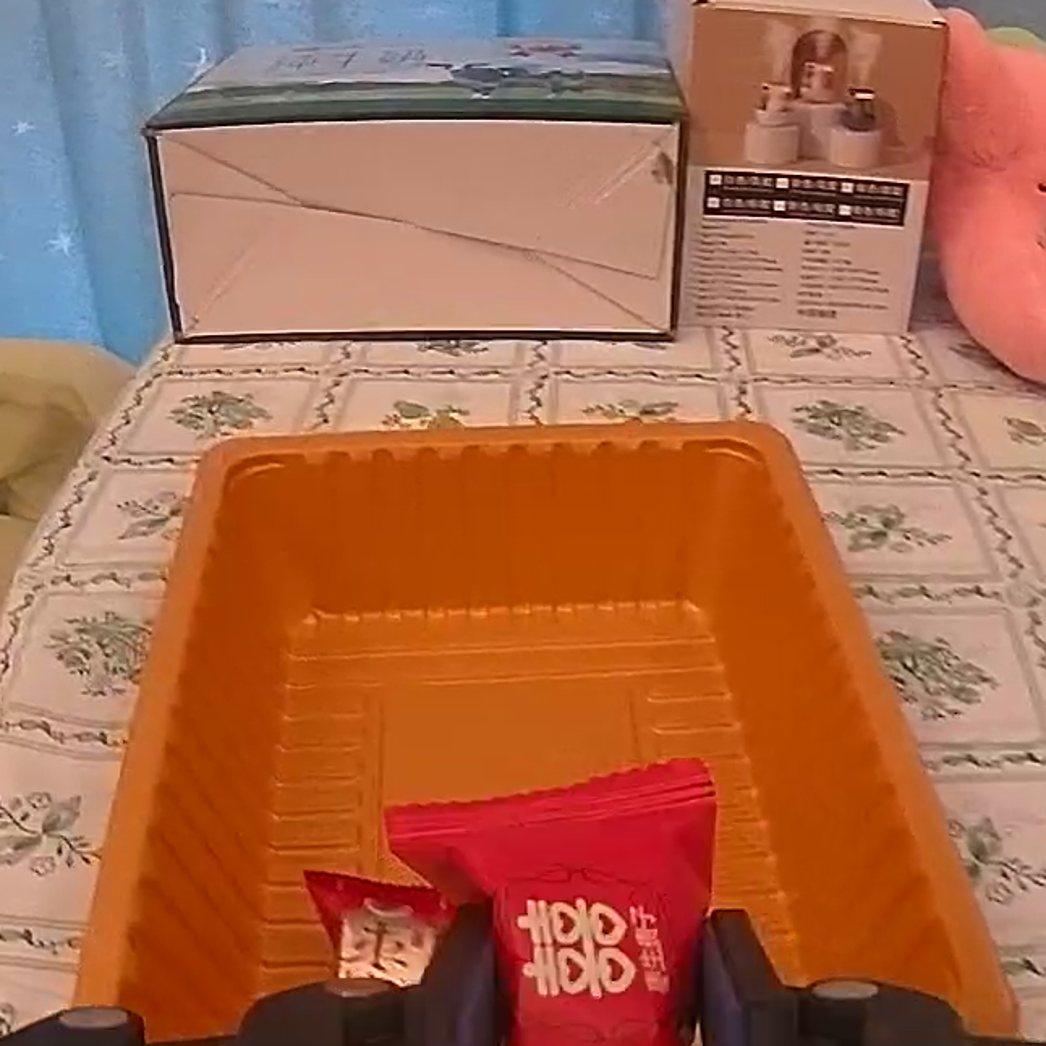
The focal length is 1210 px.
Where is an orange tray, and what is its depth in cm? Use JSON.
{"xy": [444, 616], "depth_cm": 45.4}
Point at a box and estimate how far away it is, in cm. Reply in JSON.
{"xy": [345, 183], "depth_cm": 57.0}
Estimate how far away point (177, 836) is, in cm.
30.5
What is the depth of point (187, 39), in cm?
90.6
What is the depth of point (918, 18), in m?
0.547
